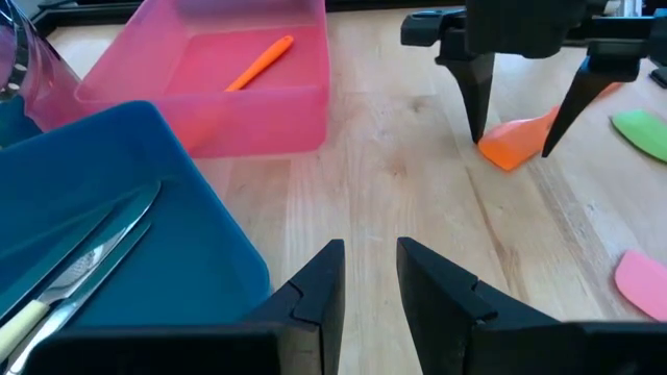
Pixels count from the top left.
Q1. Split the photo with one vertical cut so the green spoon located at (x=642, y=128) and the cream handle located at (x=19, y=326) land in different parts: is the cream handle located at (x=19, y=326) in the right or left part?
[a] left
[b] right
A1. [a] left

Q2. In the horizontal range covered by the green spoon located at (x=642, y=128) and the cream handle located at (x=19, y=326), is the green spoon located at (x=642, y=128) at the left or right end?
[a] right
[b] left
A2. [a] right

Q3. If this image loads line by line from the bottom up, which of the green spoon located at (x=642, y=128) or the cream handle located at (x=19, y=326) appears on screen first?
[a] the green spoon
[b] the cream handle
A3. [b] the cream handle

